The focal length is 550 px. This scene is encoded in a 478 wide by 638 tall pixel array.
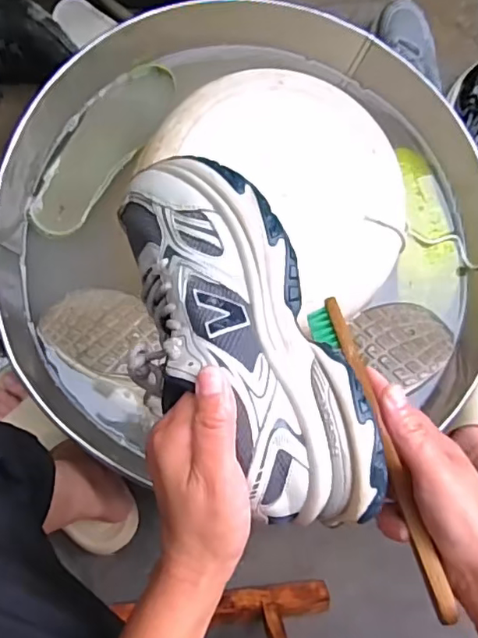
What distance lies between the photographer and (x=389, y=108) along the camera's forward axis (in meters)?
0.76

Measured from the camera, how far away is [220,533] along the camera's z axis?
289mm

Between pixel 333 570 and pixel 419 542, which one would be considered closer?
pixel 419 542

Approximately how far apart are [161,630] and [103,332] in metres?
0.39

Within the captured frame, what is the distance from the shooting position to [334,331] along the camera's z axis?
44.4 centimetres

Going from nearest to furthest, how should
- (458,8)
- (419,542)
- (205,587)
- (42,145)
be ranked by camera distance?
(205,587) < (419,542) < (42,145) < (458,8)

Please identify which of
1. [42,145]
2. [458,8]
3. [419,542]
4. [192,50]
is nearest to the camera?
[419,542]

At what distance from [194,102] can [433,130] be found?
32.1 centimetres

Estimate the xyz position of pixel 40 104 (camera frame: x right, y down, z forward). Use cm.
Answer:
(-22.6, -24.1, 63.1)

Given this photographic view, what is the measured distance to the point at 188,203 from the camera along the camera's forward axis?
0.38 metres

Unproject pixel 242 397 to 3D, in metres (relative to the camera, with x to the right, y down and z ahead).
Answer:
(0.001, 0.044, 0.310)

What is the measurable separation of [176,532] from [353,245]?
1.457ft

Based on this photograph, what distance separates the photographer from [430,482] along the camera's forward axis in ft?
1.09

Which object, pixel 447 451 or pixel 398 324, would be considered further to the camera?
pixel 398 324

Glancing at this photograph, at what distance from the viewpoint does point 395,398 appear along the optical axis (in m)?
0.35

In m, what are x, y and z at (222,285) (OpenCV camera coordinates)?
(-0.011, -0.020, 0.348)

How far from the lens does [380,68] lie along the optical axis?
2.440 ft

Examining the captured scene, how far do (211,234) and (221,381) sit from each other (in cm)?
11.1

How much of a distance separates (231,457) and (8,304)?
1.412ft

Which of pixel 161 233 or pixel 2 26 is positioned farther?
pixel 2 26

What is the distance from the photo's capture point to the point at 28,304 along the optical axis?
0.64 metres

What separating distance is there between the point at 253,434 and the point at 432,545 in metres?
0.14

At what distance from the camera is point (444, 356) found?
26.90 inches
